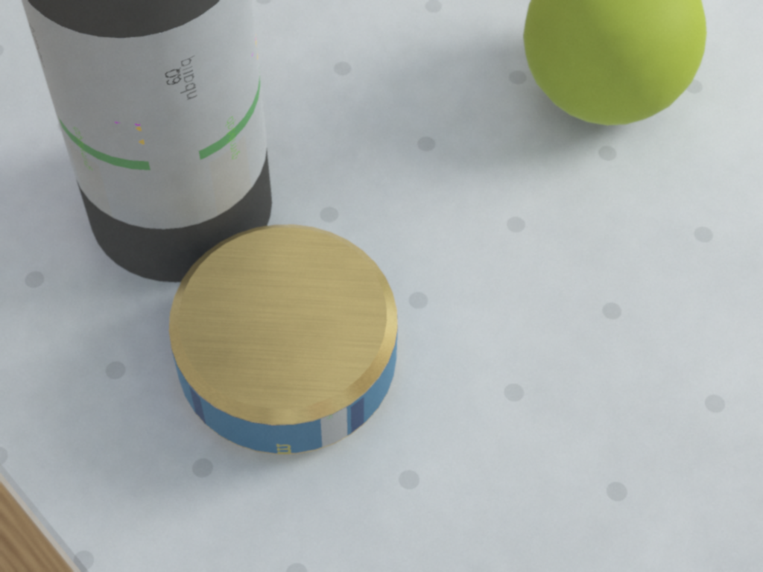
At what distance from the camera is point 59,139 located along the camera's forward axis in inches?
24.16

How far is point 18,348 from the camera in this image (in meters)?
0.562

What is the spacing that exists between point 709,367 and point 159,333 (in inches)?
8.50

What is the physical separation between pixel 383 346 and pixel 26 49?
23.2 cm

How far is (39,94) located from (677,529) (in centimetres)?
32.5

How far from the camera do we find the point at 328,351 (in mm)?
523

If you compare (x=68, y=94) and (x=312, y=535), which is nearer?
(x=68, y=94)

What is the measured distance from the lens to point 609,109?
58.4 centimetres

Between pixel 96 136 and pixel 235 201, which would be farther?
pixel 235 201

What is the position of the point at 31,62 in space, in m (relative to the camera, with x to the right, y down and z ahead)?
(-0.154, -0.099, 0.635)

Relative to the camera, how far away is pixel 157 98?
0.476 m

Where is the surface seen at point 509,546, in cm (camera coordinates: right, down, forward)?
(4.7, 9.5, 52.3)

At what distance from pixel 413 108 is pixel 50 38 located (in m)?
0.201

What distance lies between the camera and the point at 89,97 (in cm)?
48.0

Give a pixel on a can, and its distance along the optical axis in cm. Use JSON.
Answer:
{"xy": [285, 338], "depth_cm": 52.6}

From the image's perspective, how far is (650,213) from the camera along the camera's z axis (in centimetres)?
59.7

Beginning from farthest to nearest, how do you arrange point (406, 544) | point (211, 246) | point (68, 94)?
point (211, 246), point (406, 544), point (68, 94)

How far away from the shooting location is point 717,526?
1.731 ft
